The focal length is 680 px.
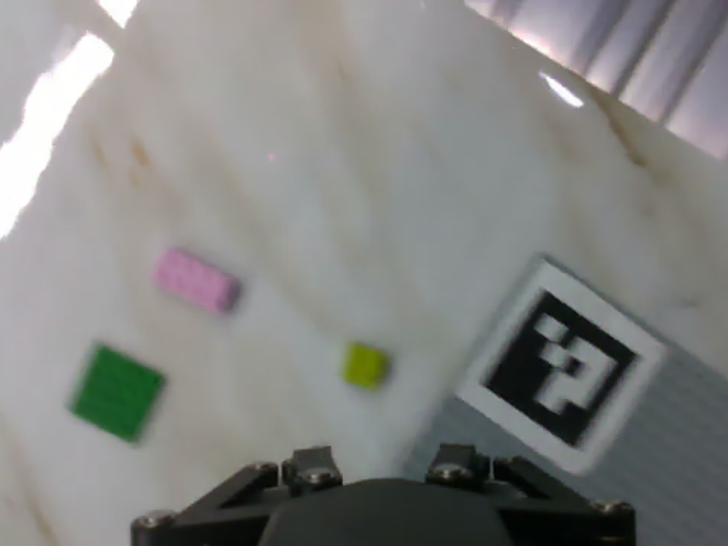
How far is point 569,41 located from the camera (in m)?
0.298

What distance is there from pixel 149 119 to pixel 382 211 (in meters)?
0.110

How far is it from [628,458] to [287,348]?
6.29 inches

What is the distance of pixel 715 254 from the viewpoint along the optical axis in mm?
298

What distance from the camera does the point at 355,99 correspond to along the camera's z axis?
0.987 feet

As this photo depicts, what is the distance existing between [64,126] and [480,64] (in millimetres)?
184

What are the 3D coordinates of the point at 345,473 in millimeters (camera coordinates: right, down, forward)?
(-8, 90, 308)

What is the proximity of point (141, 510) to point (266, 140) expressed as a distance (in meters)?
0.174

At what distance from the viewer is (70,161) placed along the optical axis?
0.307m

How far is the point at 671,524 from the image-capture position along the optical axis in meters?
0.302

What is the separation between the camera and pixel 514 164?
29.9cm

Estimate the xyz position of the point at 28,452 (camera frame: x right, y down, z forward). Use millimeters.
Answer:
(-149, 80, 315)

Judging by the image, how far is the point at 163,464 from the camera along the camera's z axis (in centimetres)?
31.2

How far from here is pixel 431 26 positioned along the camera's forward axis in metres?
0.298

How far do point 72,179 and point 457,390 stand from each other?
0.634 feet

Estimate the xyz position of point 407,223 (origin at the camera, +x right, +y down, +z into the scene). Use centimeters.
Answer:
(1.9, -2.2, 30.3)

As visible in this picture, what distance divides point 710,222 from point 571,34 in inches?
4.07

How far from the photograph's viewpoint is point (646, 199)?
0.977 feet
